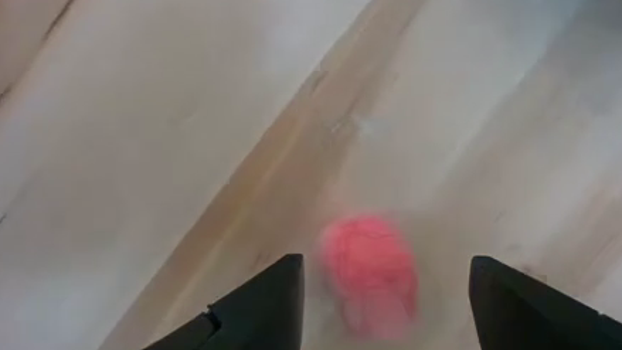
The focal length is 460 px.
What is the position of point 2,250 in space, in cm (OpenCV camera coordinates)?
(-8.2, 2.0, 12.8)

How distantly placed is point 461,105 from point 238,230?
7.8 centimetres

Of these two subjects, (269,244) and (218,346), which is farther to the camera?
(269,244)

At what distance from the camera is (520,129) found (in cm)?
13.7

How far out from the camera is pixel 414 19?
12.8 cm

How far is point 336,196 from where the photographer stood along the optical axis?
13.8 cm

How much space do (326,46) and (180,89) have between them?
42mm

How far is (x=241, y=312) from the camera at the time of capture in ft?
0.247

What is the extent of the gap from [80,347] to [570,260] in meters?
0.160

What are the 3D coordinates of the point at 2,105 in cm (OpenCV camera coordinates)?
(-7.6, -1.7, 11.9)

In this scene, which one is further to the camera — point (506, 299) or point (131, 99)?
point (131, 99)

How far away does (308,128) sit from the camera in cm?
13.5

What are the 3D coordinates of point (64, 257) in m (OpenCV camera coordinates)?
(-0.069, 0.023, 0.133)

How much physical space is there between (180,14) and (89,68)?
0.027 metres

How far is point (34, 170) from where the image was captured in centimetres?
12.5

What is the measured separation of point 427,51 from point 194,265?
0.313 ft

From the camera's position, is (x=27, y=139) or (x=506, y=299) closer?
(x=506, y=299)

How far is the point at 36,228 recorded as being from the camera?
129 mm

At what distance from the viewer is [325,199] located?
0.453ft

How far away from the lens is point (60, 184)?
0.128m

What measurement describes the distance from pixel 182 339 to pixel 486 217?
0.106 m
